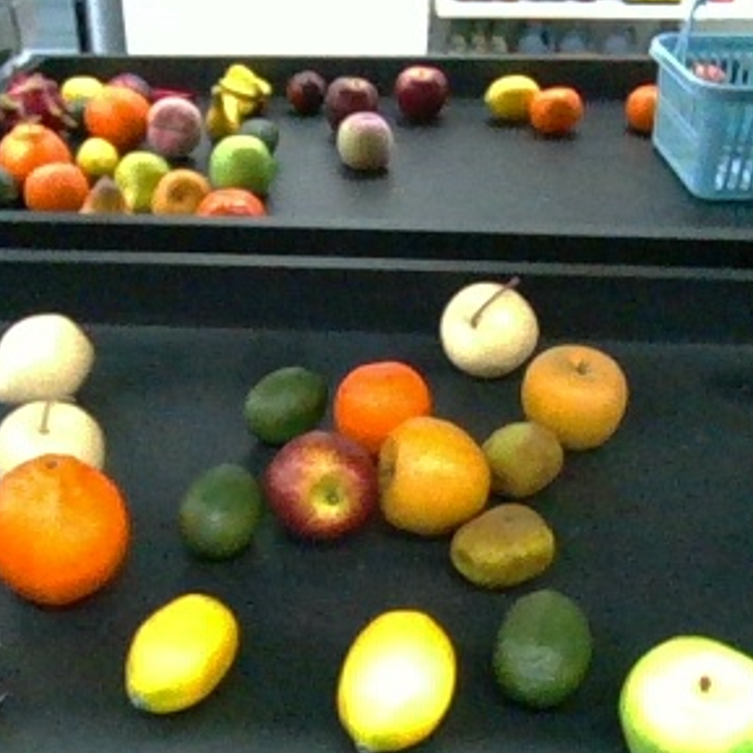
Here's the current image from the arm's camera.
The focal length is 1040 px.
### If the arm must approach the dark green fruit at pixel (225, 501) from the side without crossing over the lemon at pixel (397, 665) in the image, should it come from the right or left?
left

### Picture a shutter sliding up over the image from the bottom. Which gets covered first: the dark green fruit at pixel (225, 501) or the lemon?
the lemon

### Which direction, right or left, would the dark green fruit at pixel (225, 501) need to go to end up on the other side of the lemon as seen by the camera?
right

